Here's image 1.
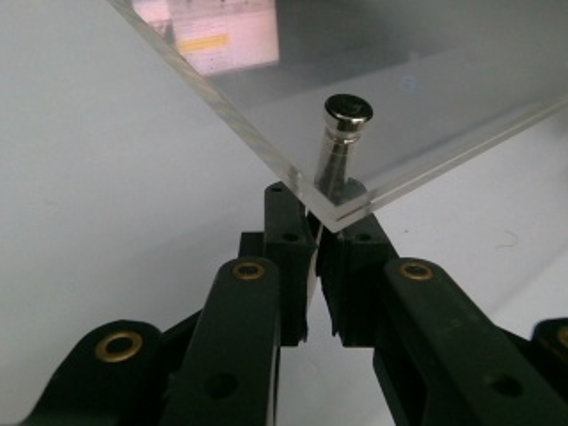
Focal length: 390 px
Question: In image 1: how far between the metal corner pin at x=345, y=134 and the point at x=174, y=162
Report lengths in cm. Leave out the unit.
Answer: 8.9

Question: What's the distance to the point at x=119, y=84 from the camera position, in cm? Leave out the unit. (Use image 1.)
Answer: 16.7

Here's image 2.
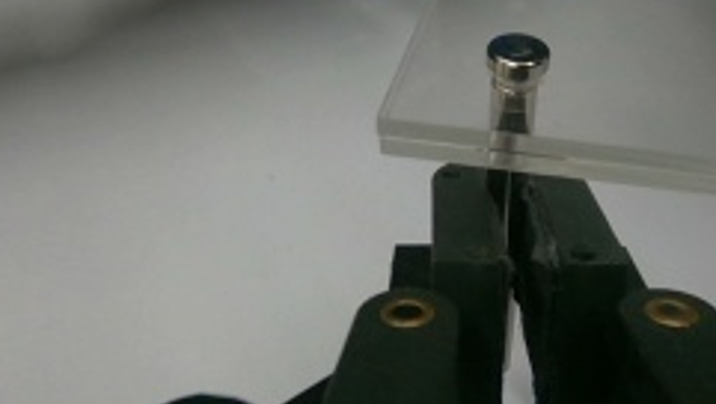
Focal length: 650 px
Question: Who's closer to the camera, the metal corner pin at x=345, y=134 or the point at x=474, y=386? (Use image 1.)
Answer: point at x=474, y=386

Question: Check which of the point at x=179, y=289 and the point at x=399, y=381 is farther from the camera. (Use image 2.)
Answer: point at x=179, y=289

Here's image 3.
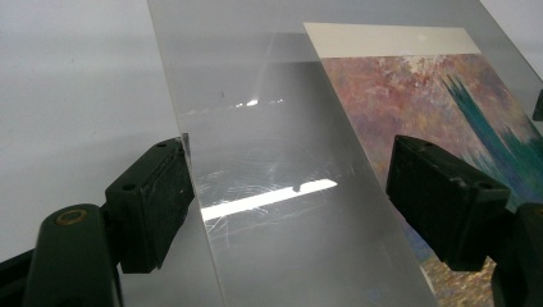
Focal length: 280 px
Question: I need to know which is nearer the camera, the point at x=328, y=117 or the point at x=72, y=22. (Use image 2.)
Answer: point at x=328, y=117

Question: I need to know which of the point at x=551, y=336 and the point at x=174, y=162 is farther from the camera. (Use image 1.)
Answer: point at x=174, y=162

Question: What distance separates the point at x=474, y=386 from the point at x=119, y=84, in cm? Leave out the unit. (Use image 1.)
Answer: 17.1

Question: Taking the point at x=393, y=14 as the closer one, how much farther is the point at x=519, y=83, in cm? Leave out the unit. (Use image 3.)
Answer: 4.8

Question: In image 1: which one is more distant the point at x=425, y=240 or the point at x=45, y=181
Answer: point at x=425, y=240

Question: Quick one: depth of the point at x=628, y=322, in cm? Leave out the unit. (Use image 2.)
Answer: 6.6

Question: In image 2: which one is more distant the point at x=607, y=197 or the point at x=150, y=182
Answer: point at x=150, y=182

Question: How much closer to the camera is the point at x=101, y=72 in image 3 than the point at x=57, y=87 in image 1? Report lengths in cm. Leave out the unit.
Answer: 4.3

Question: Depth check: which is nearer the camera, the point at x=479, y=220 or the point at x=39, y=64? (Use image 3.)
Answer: point at x=479, y=220

